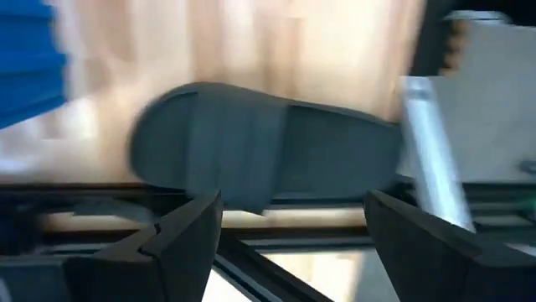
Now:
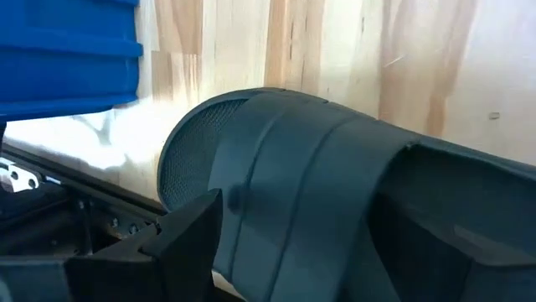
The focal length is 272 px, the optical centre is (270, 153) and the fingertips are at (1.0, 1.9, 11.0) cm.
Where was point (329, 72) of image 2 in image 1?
[232, 67]
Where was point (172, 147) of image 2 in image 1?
[142, 134]
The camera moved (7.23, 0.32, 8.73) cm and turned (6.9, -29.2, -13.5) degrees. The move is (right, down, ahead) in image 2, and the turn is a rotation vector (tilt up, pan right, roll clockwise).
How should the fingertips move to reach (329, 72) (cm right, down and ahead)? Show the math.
In image 1: (232, 67)
Lens distortion: small
Without the rotation = (232, 67) rotated by (-6.9, 29.2, 13.5) degrees = (393, 107)
Parallax in x = 393 - 329 = 64 px
Pixels from centre = 393 - 270 = 123 px
Depth = (focal length * move right - pixels from centre * move ahead) / parallax = (272 * 7.23 - 123 * 8.73) / 64 = (1966.56 - 1073.79) / 64 = 892.77 / 64 = 13.9 cm
Right of the camera = (x - centre x) * depth / focal length = (329 - 270) * 13.9 / 272 = 3.0 cm
Down from the camera = (y - centre y) * depth / focal length = (72 - 153) * 13.9 / 272 = -4.1 cm
Offset = (right, down, depth) - fingertips = (3.0, -4.1, 13.9) - (1.0, 1.9, 11.0) = (2.0, -6.0, 2.9) cm
Between the fingers? no
